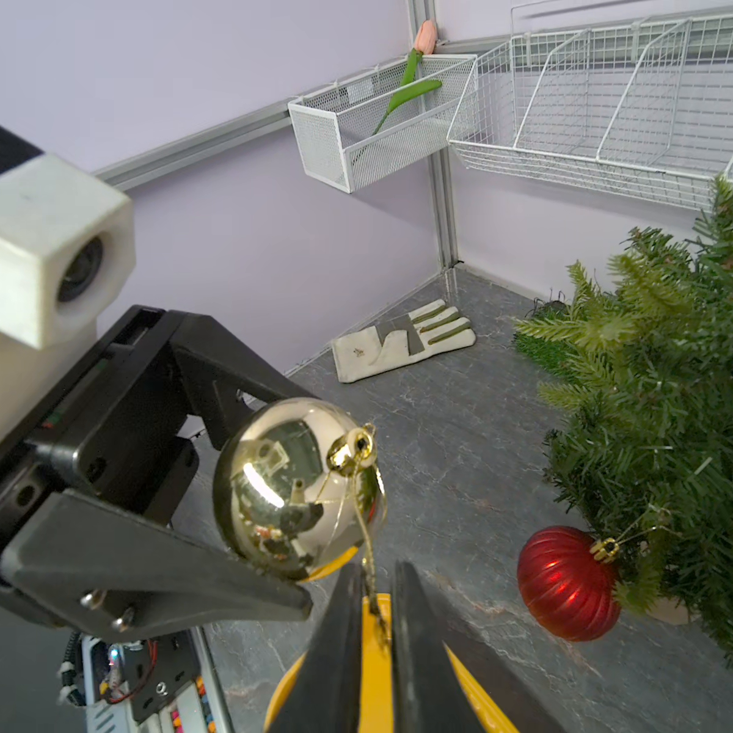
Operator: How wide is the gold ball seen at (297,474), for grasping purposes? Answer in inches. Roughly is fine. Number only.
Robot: 2
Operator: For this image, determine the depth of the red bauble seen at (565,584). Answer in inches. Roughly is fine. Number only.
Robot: 9
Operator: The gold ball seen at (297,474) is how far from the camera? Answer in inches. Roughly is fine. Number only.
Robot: 5
